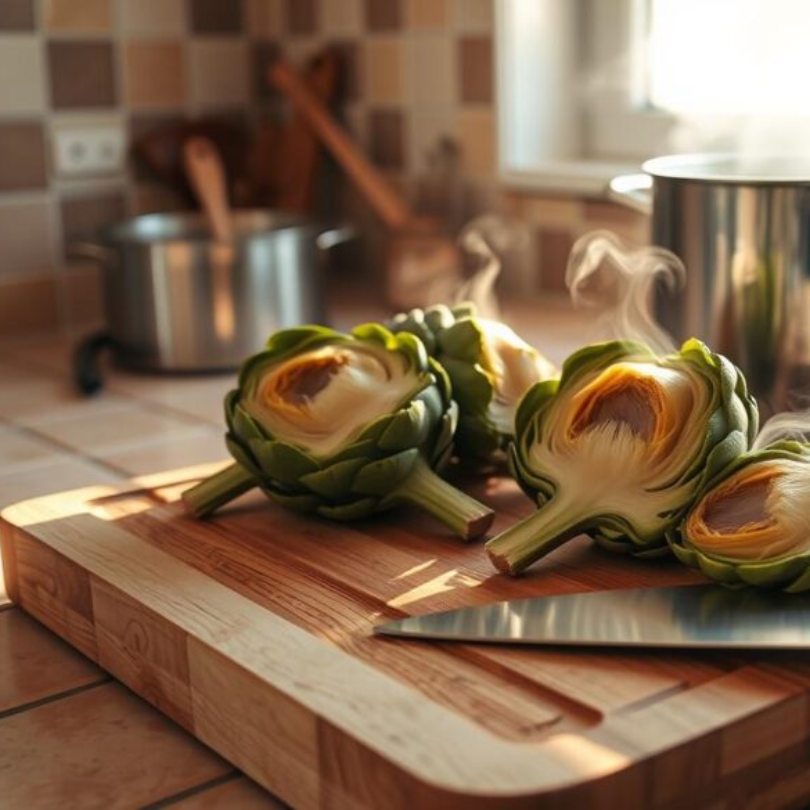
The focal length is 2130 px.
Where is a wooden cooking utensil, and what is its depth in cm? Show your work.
Position in the image: (407, 234)
Opposite edges: (280, 61), (445, 297)
Size in the image = sqrt((445 - 280)^2 + (297 - 61)^2) = 288 px
Real size ≈ 24.2 cm
Distance from the camera = focal length * real size / size in the image = 2130 * 24.2 / 288 = 179.0 cm
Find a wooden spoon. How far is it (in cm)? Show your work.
Position in the image: (209, 186)
Opposite edges: (194, 137), (226, 243)
Size in the image = sqrt((226 - 194)^2 + (243 - 137)^2) = 111 px
Real size ≈ 8.5 cm
Distance from the camera = focal length * real size / size in the image = 2130 * 8.5 / 111 = 163.1 cm
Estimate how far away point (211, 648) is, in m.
0.964
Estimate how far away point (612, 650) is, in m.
0.960
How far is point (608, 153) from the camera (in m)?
1.884
